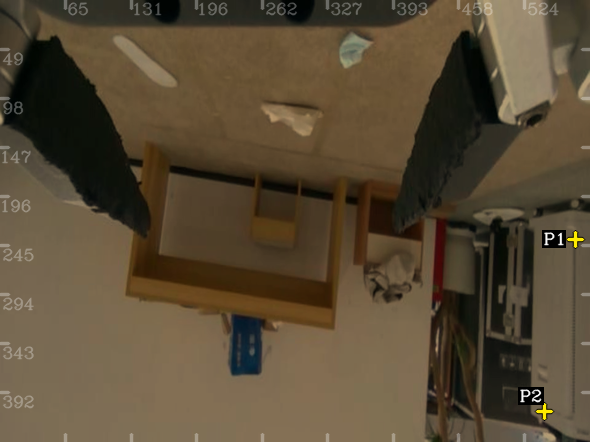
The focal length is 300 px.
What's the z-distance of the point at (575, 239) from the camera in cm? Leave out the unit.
179
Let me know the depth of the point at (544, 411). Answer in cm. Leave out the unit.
186
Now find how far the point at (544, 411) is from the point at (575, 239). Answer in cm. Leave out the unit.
82
